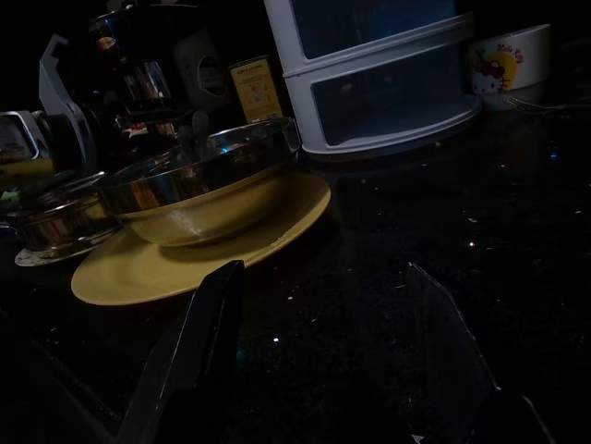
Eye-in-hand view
Prompt: Order the yellow plate and the shallow metal dish located at (175, 203) by distance to the camera: which is closest?
Response: It's the shallow metal dish.

Prompt: What is the maximum extent of the shallow metal dish located at (175, 203)?
Response: It's 12.8 cm long.

Prompt: How distant is the yellow plate located at (130, 270) from the shallow metal dish located at (175, 203)?
Response: About 8.6 cm, straight-line.

